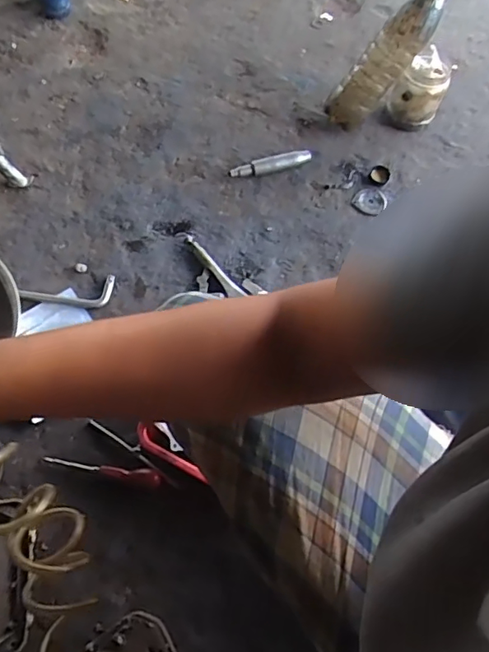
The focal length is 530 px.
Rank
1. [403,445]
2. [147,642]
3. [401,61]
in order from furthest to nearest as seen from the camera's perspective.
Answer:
[401,61] > [147,642] > [403,445]

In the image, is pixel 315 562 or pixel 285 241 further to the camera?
pixel 285 241

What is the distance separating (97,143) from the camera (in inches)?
42.81

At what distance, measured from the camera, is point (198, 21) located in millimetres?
1291

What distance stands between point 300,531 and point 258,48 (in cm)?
114.6

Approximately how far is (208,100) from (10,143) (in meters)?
0.432

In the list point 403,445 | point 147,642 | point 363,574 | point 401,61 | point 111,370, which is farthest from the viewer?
point 401,61

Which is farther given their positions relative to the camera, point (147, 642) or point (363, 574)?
point (147, 642)

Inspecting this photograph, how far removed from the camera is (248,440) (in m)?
0.477

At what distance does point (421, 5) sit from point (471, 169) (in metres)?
0.334

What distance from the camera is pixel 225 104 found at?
45.59 inches

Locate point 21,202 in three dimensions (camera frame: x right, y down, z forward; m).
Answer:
(-0.436, -0.243, 1.019)

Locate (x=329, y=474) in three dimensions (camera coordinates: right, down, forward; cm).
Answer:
(7.3, 12.7, 46.1)

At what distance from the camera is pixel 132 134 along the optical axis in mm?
1105

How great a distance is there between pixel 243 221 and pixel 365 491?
0.669 meters

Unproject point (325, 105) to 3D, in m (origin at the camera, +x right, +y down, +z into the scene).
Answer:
(0.175, -0.477, 1.123)

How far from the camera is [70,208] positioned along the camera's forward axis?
101.4 cm

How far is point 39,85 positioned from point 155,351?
104.5 cm

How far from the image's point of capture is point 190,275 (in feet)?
3.177

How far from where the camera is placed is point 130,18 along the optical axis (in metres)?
1.285

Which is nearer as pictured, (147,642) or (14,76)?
(147,642)

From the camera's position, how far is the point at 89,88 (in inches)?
45.71

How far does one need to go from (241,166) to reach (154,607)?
0.782 metres
